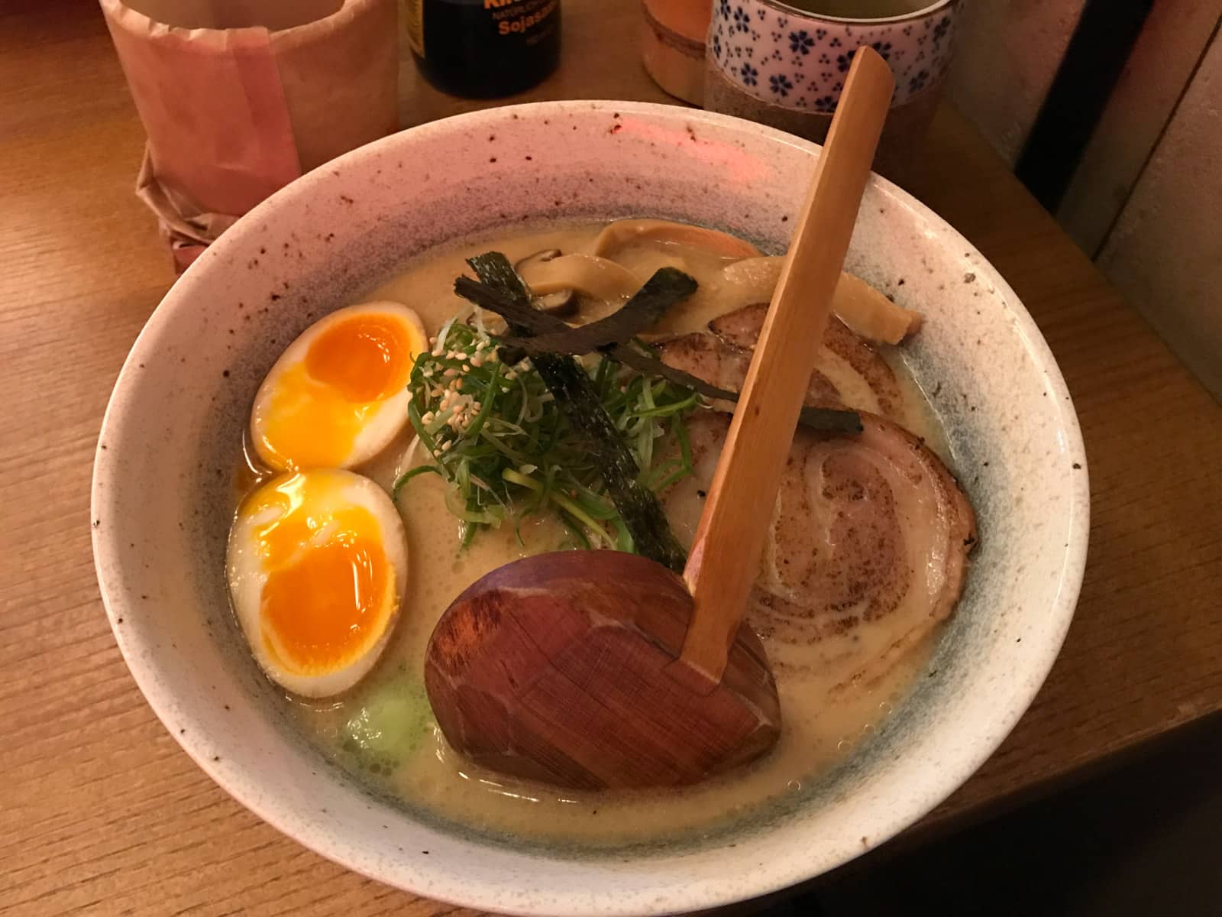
**Question:** Which sits closer to the camera, the grilled pork slice at [847, 545] or the wooden spoon, in this frame?
**Answer:** The wooden spoon

**Question:** distance camera the soft-boiled egg half at [317, 578]
Roughly is fine.
**Answer:** 29 cm

**Question:** Compared to 3 cm, is the grilled pork slice at [847, 545] wider? Return a boolean.
**Answer:** True

**Question:** How long do you think the shredded green onion is? Roughly is fine.
**Answer:** 7 cm

**Question:** width of the soft-boiled egg half at [317, 578]? Roughly is fine.
**Answer:** 4 cm

